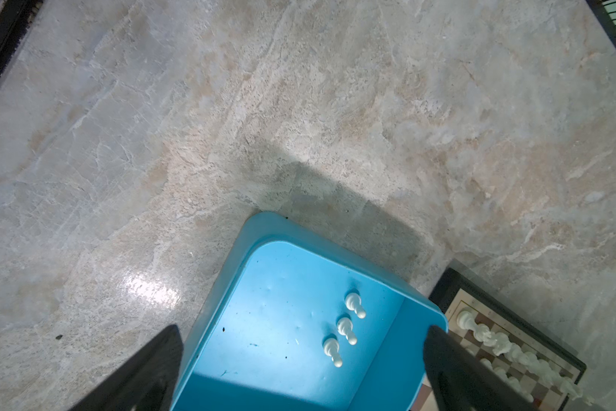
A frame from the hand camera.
If the end effector wanted to touch the tiny white plastic pawn at (331, 346), how should it shift along each of its own axes, in centimeters? A rough figure will do. Digits only. Use signs: + is right and up and forward.
[3, -15, 9]
If the end effector wanted to touch the blue tray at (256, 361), how should it shift along each of its own axes, in centimeters? A rough figure will do. Digits only. Use signs: + is right and up and forward.
[-4, -15, 8]
